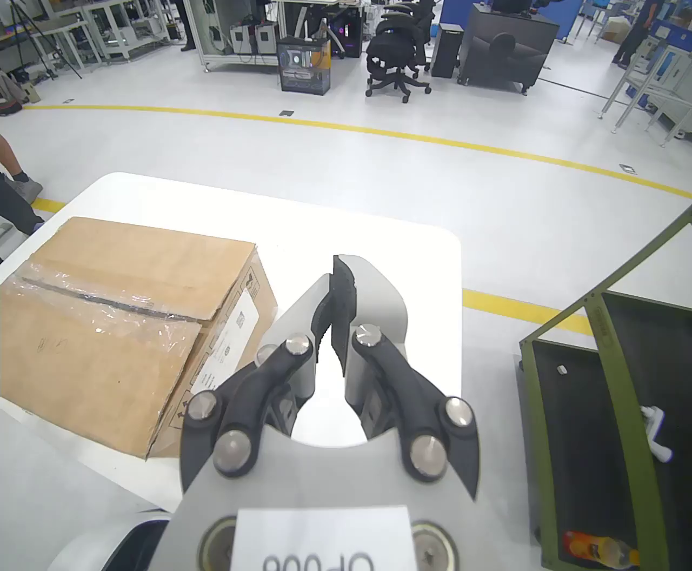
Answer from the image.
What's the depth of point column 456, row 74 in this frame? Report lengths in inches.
90.8
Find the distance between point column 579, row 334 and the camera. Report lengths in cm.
91.8
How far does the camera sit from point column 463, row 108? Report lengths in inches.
77.0
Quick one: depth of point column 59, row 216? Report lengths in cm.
52.9
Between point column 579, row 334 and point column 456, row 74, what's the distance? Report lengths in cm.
255.1
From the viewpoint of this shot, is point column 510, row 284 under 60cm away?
no
